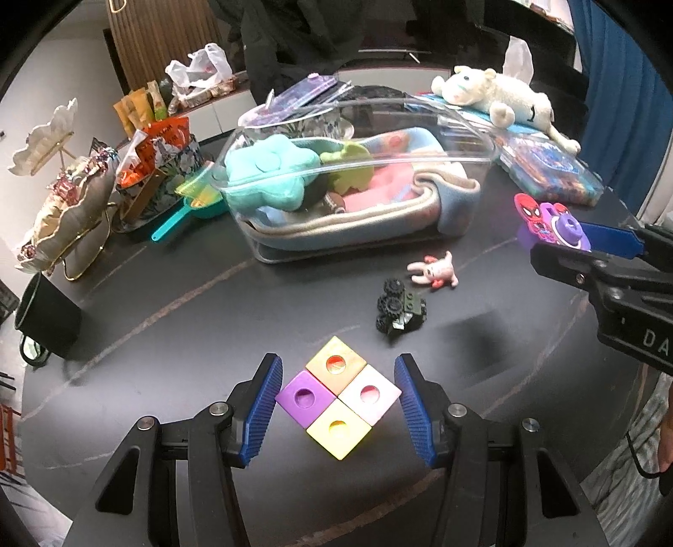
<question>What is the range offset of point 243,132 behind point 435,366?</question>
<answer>by 6.6 centimetres</answer>
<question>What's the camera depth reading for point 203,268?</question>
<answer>I'd estimate 24.5 centimetres.</answer>
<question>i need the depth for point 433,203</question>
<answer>Roughly 19.4 centimetres.</answer>
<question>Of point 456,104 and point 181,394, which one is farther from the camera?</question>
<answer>point 456,104</answer>
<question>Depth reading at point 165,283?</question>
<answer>About 24.2 centimetres.</answer>
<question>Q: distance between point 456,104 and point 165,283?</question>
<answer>55.4 centimetres</answer>
